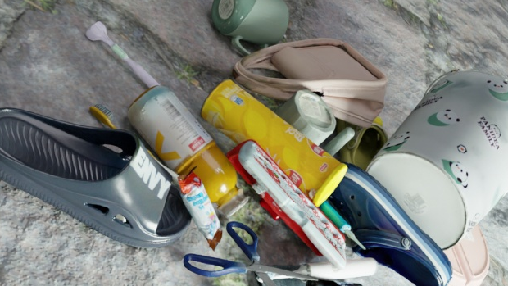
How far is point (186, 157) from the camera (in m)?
0.940
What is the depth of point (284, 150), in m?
1.021
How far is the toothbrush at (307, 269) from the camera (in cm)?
102.6
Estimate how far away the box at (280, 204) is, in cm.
100.3
